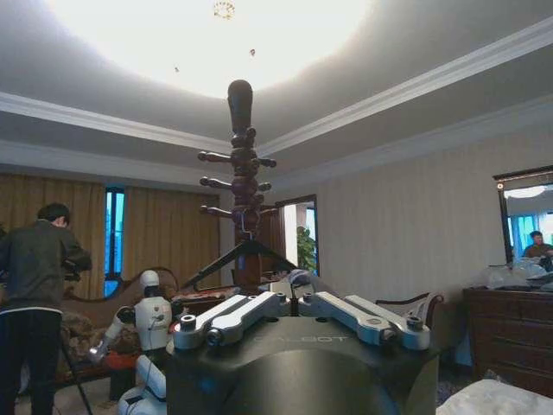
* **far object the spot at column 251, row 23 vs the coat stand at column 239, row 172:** The spot at column 251, row 23.
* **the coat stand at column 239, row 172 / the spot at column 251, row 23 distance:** 4.6 feet.
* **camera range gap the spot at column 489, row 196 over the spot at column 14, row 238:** 3.3 feet.
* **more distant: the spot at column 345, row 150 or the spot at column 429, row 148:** The spot at column 345, row 150.
